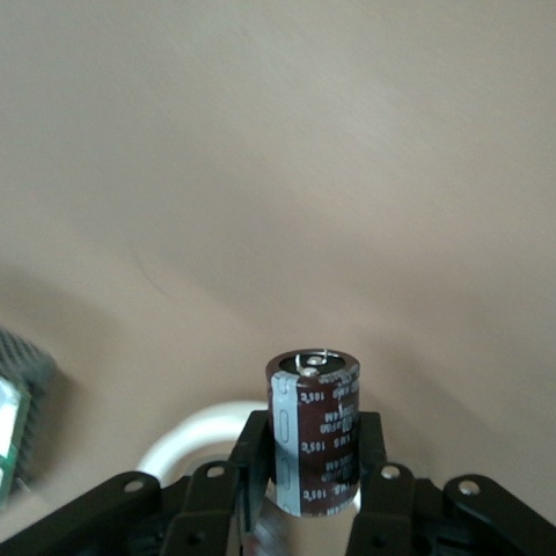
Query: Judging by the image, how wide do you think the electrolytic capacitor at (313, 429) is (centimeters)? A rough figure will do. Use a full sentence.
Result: The real-world width of the electrolytic capacitor at (313, 429) is close to 3 centimeters.
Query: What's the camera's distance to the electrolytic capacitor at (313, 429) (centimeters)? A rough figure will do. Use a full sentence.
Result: The distance between the lens and the electrolytic capacitor at (313, 429) is 13 centimeters.
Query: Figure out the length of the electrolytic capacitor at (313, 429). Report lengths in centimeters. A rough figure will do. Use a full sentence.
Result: The estimated length of the electrolytic capacitor at (313, 429) is 5 centimeters.
